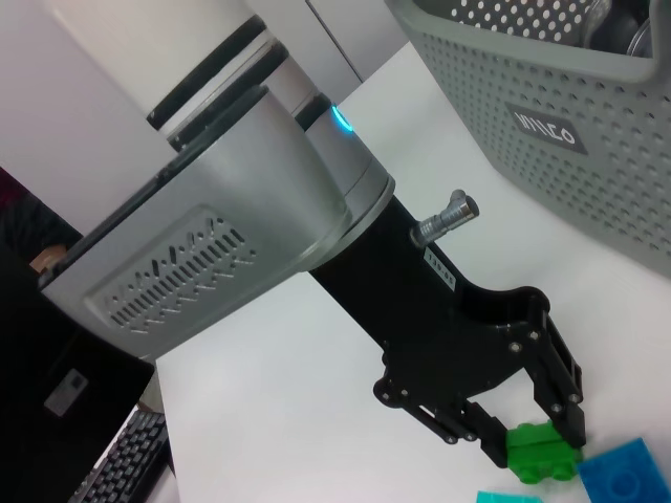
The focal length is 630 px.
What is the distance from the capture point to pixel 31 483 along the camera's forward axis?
703mm

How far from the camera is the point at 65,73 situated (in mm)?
683

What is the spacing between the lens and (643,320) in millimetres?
326

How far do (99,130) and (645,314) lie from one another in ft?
2.001

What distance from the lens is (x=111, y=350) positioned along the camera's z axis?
76.4 centimetres

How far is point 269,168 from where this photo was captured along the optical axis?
173 millimetres

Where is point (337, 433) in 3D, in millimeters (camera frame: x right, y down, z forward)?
(-3, 112, 402)

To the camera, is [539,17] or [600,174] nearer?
[600,174]

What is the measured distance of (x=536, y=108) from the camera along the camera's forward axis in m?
0.297

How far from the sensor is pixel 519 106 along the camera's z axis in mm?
313

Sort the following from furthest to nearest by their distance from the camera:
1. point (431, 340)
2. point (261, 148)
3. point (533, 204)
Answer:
point (533, 204) → point (431, 340) → point (261, 148)

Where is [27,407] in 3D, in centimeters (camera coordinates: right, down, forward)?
(-33.8, 16.3, 69.0)

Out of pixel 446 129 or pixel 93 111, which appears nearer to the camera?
pixel 446 129

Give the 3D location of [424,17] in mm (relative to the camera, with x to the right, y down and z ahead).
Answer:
(44, -129, 345)

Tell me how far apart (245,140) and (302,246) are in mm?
34

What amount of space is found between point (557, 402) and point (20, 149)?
655mm

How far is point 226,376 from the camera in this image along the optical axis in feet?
1.688

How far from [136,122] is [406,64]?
0.311 metres

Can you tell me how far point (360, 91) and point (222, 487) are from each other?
1.493ft

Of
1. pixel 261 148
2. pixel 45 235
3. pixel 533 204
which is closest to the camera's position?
pixel 261 148

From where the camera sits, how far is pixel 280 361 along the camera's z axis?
48.5 centimetres

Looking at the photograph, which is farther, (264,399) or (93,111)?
(93,111)

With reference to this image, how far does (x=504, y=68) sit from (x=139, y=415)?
0.776 meters
